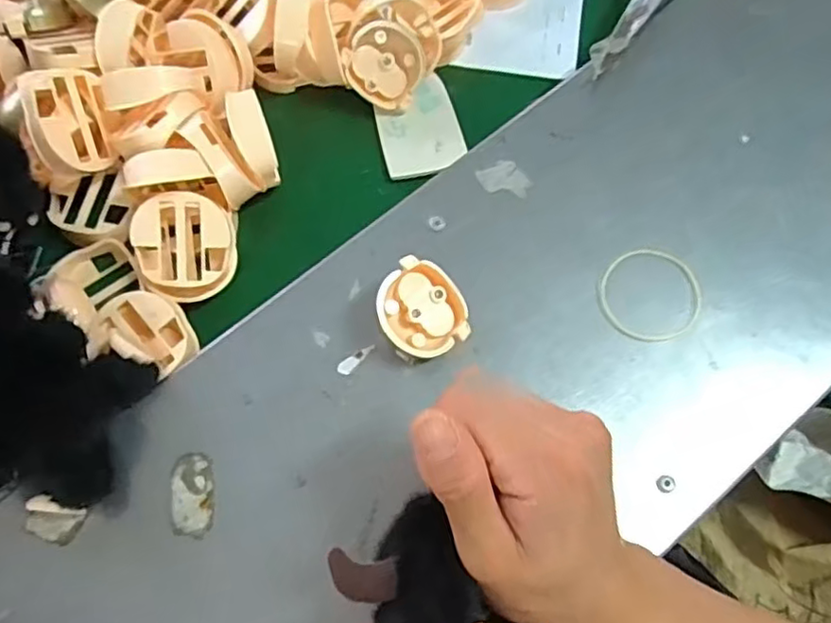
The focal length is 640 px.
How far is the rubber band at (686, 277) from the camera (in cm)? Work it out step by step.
Endpoints: (596, 295), (702, 295)
Physical size ≈ 5.9 cm
Apparent size = 702 − 596 = 106 px
Distance from the camera = focal length × physical size ÷ apparent size = 640 × 5.9 ÷ 106 = 35.6 cm
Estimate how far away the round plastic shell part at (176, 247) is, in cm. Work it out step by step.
Endpoints: (183, 191), (183, 303)
Physical size ≈ 6.5 cm
Apparent size = 303 − 191 = 112 px
Distance from the camera = focal length × physical size ÷ apparent size = 640 × 6.5 ÷ 112 = 37.1 cm
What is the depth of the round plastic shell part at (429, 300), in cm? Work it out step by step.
Endpoints: (403, 257), (462, 342)
Physical size ≈ 5.5 cm
Apparent size = √((462 − 403)² + (342 − 257)²) = 103 px
Distance from the camera = focal length × physical size ÷ apparent size = 640 × 5.5 ÷ 103 = 34.2 cm
